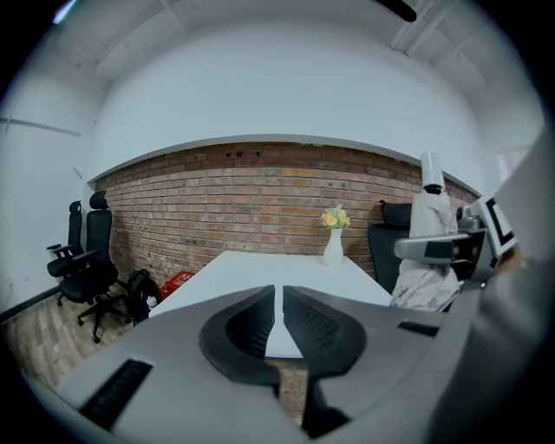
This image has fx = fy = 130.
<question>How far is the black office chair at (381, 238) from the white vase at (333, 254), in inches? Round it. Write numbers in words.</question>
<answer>Twelve inches.</answer>
